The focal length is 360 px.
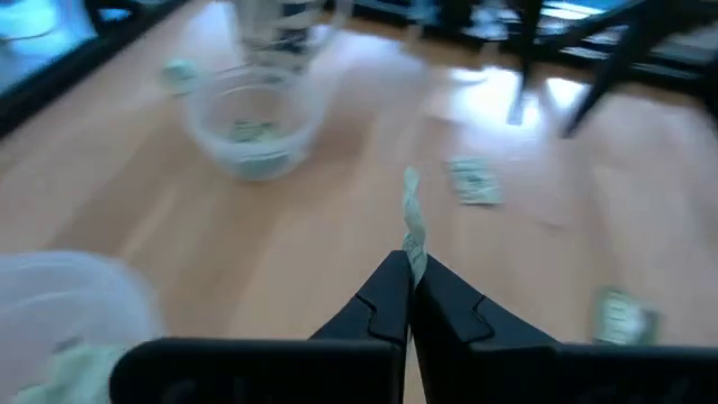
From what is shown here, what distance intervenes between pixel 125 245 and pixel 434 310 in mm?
258

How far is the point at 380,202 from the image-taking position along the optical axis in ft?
1.019

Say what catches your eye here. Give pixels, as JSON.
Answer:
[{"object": "sachet", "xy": [414, 229]}]

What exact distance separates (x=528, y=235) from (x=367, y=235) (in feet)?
0.460

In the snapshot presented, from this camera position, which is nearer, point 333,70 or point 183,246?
point 183,246

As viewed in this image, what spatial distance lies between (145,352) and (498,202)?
1.075 ft

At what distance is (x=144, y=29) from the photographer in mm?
425

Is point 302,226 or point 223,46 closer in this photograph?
point 302,226

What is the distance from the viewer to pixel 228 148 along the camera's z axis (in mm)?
260

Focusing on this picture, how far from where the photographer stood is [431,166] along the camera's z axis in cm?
34.6

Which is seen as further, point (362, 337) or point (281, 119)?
point (281, 119)

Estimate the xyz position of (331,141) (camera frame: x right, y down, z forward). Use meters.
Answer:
(-0.030, -0.061, 0.350)

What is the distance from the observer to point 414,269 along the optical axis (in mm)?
90

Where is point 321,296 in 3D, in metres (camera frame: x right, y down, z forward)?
(-0.028, 0.063, 0.250)

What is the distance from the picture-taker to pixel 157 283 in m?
0.240

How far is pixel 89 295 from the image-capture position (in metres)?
0.161

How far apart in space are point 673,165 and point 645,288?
0.197m

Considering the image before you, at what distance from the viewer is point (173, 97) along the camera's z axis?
36.1cm
